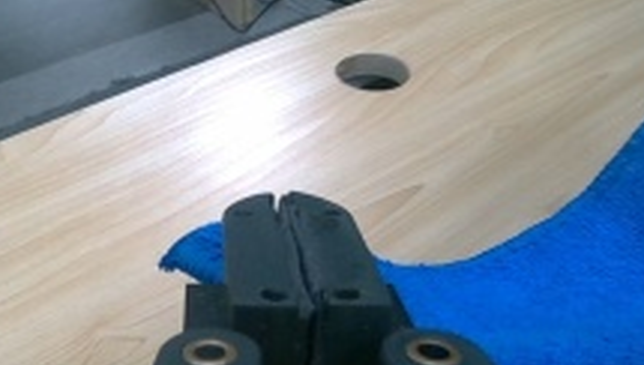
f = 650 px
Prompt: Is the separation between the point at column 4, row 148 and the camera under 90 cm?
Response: Yes

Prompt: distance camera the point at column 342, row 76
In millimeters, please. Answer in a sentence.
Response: The estimated depth of the point at column 342, row 76 from the camera is 448 mm.

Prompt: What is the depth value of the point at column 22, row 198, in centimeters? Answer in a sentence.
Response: The point at column 22, row 198 appears at a camera distance of 33.9 cm.

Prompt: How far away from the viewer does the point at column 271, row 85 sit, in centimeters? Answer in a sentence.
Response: Along the camera's viewing axis, the point at column 271, row 85 is 43.5 cm out.

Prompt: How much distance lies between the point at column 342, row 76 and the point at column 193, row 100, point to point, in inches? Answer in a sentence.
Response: As the crow flies, the point at column 342, row 76 to the point at column 193, row 100 is 4.0 in.

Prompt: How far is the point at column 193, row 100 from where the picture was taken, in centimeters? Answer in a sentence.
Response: The point at column 193, row 100 has a depth from the camera of 42.0 cm.

